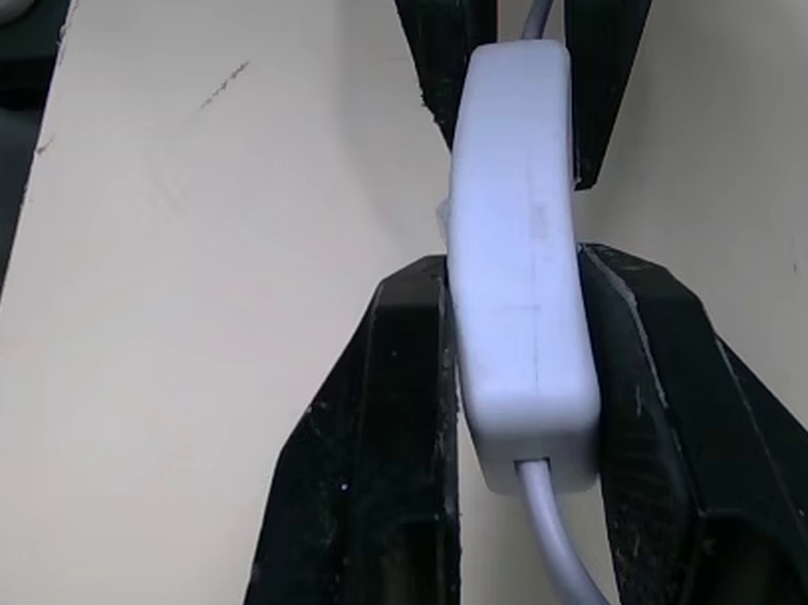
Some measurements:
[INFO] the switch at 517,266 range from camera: 8 cm
